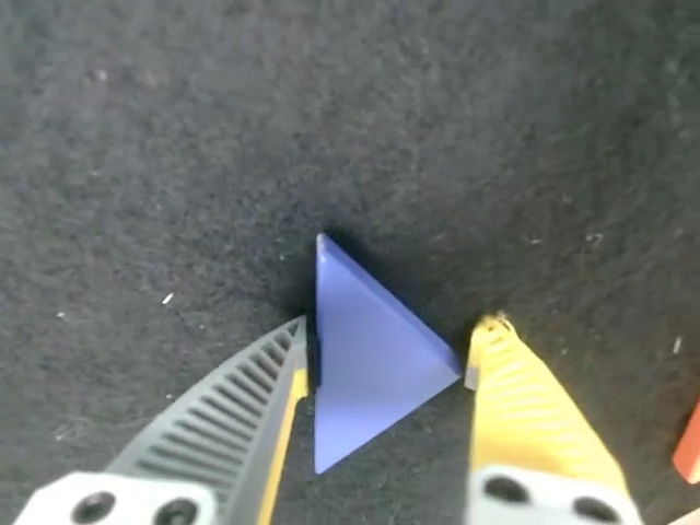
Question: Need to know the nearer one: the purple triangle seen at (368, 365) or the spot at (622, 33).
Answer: The spot at (622, 33), I think.

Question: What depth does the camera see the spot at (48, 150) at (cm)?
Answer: It's roughly 8.8 centimetres from the lens.

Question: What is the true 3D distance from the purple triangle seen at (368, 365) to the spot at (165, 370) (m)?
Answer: I get 0.047 metres.

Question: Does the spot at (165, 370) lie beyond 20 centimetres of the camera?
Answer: No.

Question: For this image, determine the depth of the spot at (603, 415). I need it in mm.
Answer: Somewhere near 125 millimetres.

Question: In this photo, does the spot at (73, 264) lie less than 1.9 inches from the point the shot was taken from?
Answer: No.

